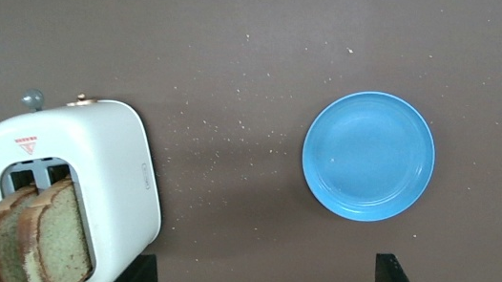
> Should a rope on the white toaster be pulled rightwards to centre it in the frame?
yes
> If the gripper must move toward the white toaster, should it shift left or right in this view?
left
